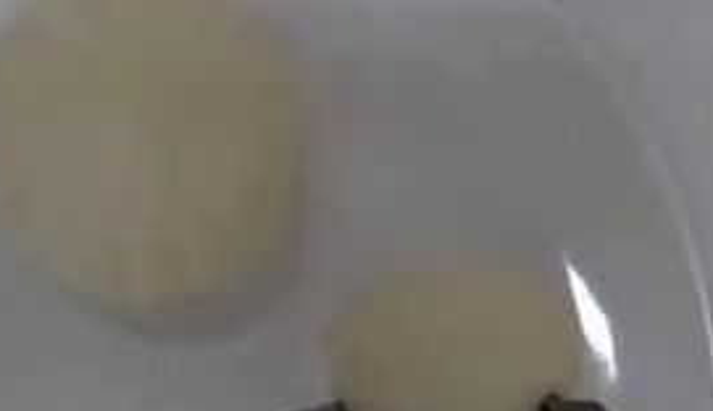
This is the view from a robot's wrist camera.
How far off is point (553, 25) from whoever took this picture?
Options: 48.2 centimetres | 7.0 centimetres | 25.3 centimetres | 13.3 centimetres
25.3 centimetres
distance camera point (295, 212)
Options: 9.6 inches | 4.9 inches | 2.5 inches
9.6 inches
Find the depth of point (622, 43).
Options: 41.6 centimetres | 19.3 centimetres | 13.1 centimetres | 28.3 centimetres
28.3 centimetres
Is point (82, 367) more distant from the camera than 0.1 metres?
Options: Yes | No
Yes
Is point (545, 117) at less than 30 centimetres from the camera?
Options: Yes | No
Yes
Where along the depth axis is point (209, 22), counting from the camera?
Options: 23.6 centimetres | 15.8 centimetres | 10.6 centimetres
23.6 centimetres
